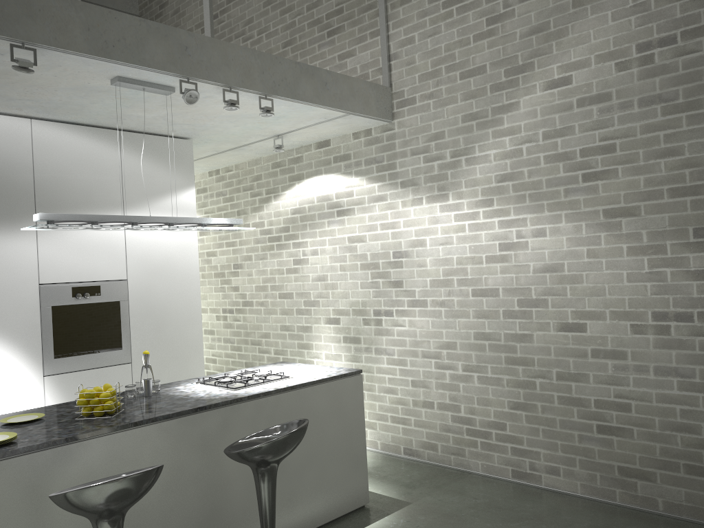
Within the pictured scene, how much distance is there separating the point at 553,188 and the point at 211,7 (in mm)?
2689

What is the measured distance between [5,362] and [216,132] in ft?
8.29

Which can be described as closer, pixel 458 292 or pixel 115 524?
pixel 115 524

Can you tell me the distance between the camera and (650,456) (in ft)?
13.2

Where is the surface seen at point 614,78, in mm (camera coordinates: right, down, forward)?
(1764, -1243, 4091)

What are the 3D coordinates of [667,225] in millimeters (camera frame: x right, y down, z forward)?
(2017, -248, 3892)

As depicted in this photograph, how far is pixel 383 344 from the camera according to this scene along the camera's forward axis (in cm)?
557

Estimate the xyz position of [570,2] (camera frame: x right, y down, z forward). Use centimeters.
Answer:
(154, -184, 428)

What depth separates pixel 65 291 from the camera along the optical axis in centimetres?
476

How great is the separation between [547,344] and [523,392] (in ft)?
1.44

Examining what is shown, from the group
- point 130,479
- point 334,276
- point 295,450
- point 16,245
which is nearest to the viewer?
point 130,479

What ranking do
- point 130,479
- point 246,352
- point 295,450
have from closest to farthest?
1. point 130,479
2. point 295,450
3. point 246,352

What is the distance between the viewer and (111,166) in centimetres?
508

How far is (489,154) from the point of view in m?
4.76

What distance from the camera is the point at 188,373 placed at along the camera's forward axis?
5508 mm

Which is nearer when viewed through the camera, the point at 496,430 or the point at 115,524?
the point at 115,524

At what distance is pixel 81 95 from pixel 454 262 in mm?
3053

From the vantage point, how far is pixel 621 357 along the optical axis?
13.5 feet

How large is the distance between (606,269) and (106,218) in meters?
3.29

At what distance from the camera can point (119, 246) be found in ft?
16.7

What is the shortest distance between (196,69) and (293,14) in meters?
2.68

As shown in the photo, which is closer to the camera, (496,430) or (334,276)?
(496,430)

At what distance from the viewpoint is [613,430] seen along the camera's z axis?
417cm
